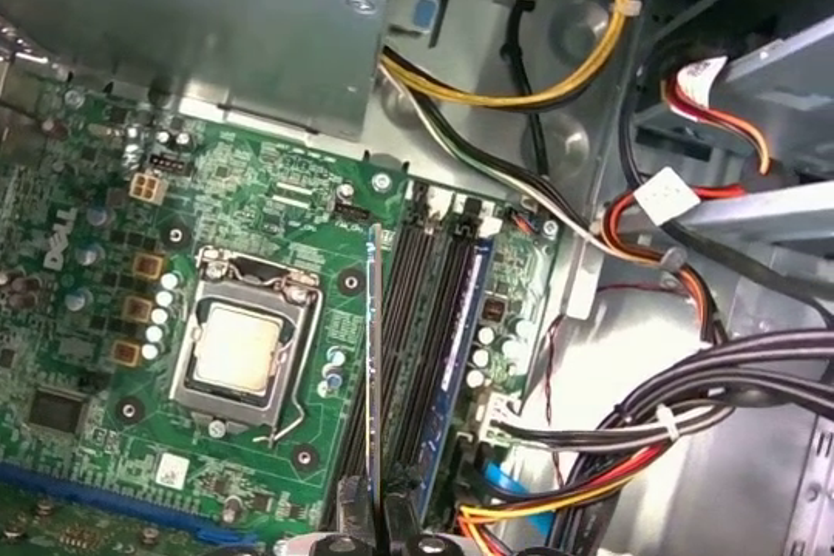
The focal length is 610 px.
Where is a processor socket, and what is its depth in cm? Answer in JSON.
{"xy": [255, 309], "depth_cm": 24.9}
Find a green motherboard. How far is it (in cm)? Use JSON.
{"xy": [159, 278], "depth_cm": 25.2}
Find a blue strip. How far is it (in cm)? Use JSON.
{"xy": [8, 473], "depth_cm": 24.4}
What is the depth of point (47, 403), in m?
0.250
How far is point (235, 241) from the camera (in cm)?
25.4
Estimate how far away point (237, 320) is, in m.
0.248
